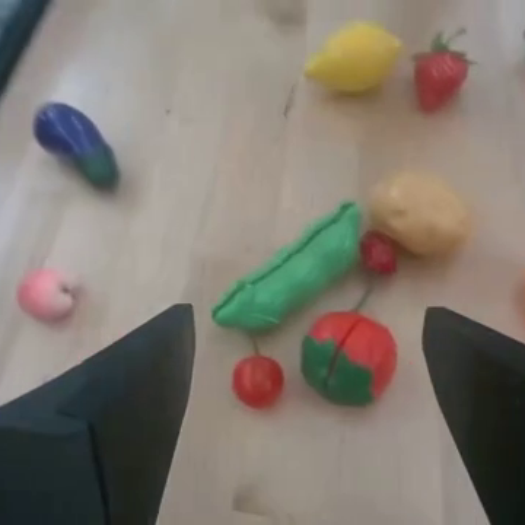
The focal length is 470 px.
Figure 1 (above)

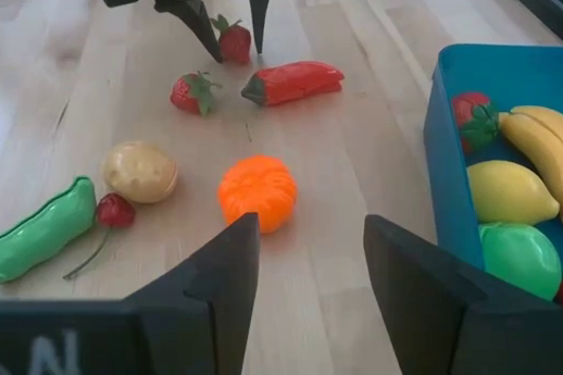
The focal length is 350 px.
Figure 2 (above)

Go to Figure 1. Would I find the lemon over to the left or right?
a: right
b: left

a

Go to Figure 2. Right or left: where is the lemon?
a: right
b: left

a

